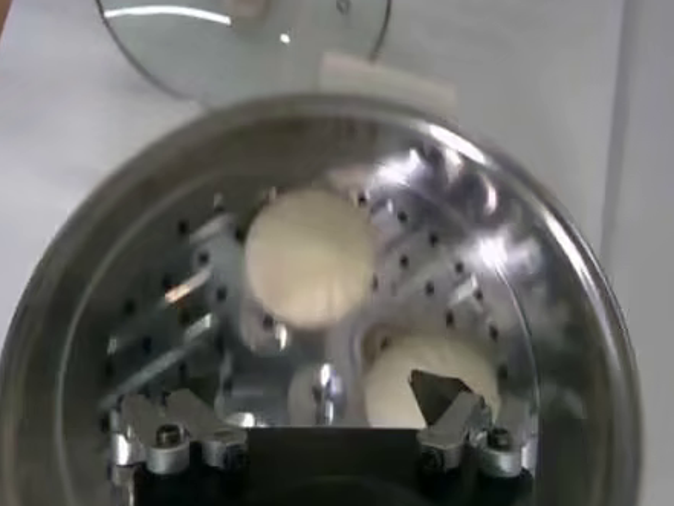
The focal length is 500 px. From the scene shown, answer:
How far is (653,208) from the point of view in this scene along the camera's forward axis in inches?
21.42

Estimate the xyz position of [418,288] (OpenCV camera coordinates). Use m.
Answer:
(0.049, 0.022, 0.316)

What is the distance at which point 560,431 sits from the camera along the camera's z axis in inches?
11.43

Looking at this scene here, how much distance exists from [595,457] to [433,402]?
0.390 ft

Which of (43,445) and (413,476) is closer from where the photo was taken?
(413,476)

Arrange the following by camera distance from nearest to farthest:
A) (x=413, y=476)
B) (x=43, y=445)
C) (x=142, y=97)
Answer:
(x=413, y=476), (x=43, y=445), (x=142, y=97)

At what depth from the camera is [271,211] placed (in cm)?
27.0

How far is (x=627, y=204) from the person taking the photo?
53.9 centimetres

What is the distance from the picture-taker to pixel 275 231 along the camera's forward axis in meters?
0.26

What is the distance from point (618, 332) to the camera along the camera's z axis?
10.26 inches

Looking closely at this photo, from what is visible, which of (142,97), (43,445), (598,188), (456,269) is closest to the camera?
(43,445)

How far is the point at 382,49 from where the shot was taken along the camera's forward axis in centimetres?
50.1

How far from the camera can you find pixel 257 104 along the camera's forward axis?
9.31 inches

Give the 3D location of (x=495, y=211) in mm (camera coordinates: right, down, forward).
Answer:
(86, -22, 283)

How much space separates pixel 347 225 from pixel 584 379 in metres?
0.15

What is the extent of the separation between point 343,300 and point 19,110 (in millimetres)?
344

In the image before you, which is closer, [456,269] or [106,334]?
[106,334]

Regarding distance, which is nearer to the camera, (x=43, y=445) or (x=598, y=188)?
(x=43, y=445)

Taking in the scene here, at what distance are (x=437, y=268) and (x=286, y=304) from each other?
0.11 m

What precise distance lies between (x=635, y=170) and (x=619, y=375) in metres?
0.37

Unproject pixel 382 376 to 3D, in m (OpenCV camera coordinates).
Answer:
(0.025, 0.069, 0.282)

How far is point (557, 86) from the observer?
0.55 meters
